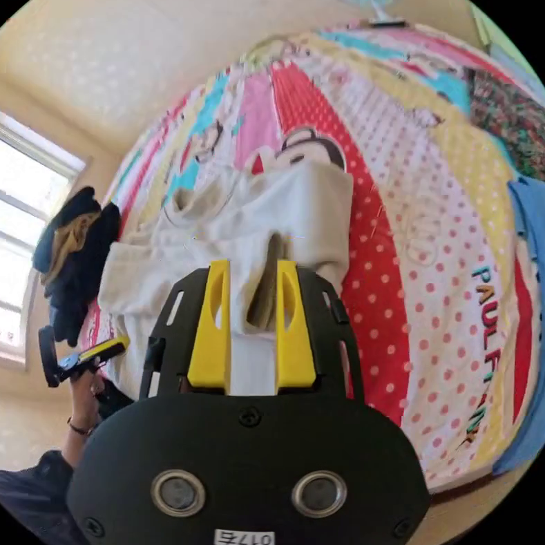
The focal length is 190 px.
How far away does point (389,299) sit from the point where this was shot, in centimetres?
I'd say 15.9 centimetres.

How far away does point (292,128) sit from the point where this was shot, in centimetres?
I'd say 30.3 centimetres.

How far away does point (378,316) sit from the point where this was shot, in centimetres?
I'd say 15.8 centimetres.

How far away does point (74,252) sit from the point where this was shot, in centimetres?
I'd say 40.0 centimetres.

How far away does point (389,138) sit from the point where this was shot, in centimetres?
I'd say 21.0 centimetres.

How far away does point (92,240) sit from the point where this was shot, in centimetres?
I'd say 45.3 centimetres.

